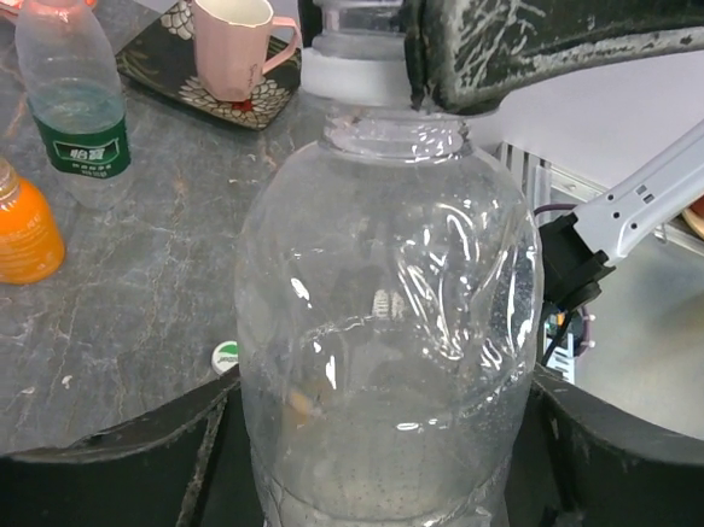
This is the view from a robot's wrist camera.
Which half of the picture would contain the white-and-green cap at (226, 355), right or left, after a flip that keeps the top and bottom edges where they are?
right
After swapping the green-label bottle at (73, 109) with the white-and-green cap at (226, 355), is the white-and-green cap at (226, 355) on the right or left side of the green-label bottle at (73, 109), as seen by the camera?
left
